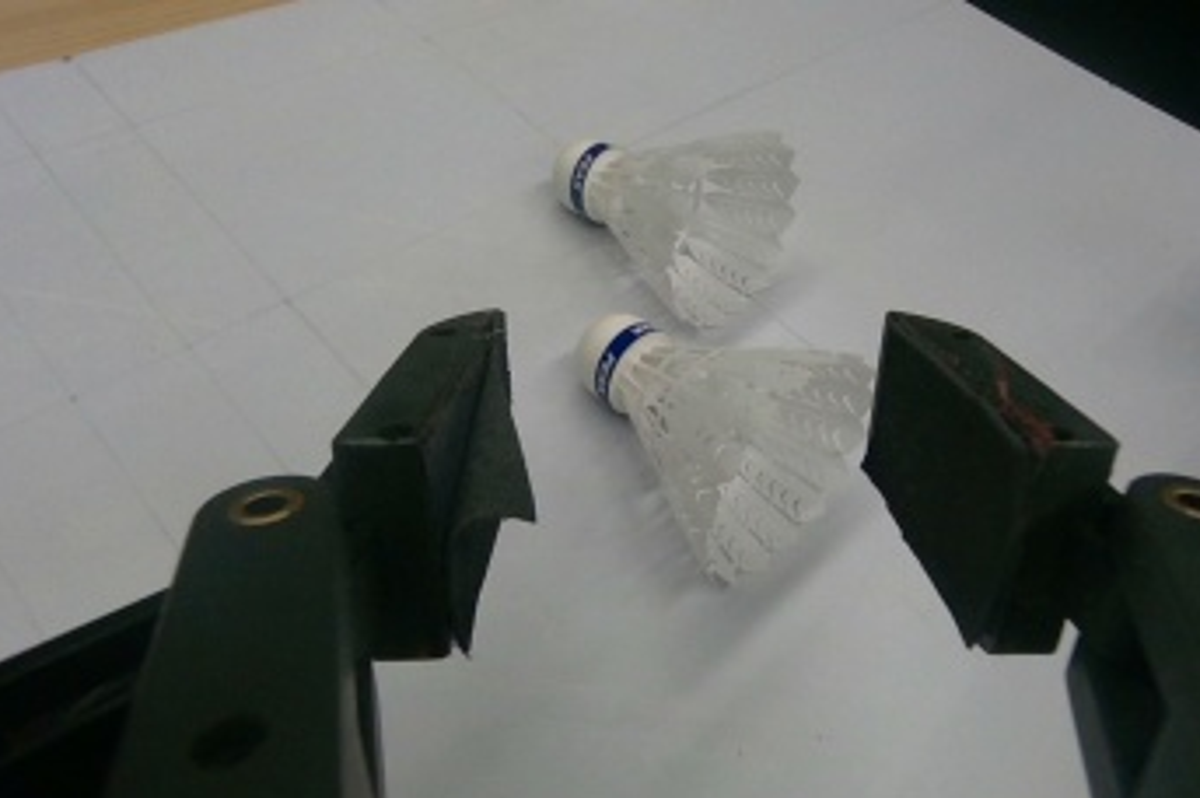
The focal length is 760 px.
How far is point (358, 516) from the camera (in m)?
0.077
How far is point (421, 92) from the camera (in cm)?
29.9
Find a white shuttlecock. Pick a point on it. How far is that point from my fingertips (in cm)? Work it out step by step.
Where the fingertips would meet: at (689, 387), depth ≈ 10.8 cm
White shuttlecock: at (687, 201), depth ≈ 21.7 cm
Ahead = object depth - fingertip depth = 21.7 - 10.8 = 10.9 cm
Right of the fingertips ≈ 0.4 cm
Down from the fingertips ≈ -5.8 cm
Distance = sqrt(ahead^2 + right^2 + down^2) = sqrt(10.9^2 + 0.4^2 + (-5.8)^2) = 12.4 cm
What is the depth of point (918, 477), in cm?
10.0
